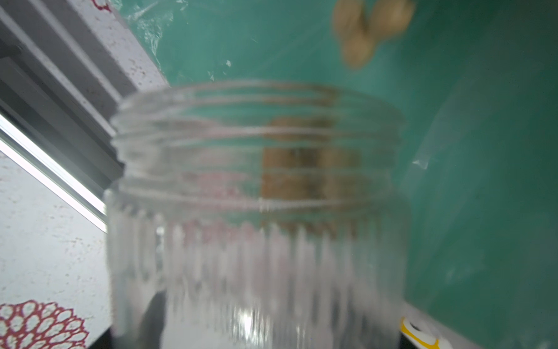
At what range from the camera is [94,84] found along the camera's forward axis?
10.46 inches

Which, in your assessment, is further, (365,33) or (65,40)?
(65,40)

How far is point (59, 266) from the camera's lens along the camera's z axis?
0.277 metres

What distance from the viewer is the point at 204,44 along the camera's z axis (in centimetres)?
11.8

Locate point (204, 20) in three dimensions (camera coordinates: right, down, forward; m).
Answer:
(-0.043, -0.082, 0.114)

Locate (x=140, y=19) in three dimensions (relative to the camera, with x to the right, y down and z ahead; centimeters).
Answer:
(-7.7, -8.0, 10.7)

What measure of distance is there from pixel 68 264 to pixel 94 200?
0.340ft

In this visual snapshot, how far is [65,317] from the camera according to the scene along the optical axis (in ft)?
0.947

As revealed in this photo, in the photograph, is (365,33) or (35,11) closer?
(365,33)

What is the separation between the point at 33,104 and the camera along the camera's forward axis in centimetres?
21.9

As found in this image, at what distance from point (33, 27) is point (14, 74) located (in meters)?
0.063

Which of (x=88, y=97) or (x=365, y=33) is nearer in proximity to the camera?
(x=365, y=33)

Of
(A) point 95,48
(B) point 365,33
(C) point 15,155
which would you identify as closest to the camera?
(B) point 365,33

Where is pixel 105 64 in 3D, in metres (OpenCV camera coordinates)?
(-0.248, -0.148, 0.273)

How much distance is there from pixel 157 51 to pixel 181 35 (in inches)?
0.64

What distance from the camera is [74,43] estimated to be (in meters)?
0.250

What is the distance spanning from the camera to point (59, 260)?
27.6 cm

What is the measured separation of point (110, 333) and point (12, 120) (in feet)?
1.045

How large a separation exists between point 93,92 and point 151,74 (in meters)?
0.083

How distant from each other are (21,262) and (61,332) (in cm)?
12.5

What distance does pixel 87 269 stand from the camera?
0.982 feet

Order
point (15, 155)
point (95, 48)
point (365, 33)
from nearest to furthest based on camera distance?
point (365, 33)
point (15, 155)
point (95, 48)

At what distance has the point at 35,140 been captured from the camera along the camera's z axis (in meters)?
0.226
